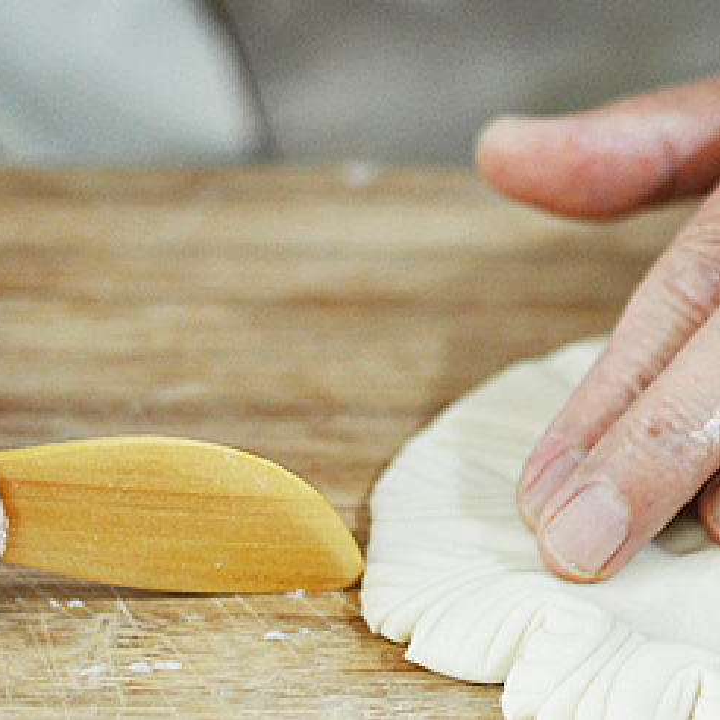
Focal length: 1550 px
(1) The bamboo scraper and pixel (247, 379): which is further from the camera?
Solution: Pixel (247, 379) is further away.
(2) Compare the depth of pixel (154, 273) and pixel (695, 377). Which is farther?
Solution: Pixel (154, 273) is more distant.
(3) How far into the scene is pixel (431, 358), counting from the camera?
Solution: It's about 40.0 cm away.
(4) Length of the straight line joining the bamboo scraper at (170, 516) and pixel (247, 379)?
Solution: Just about 9.9 cm.
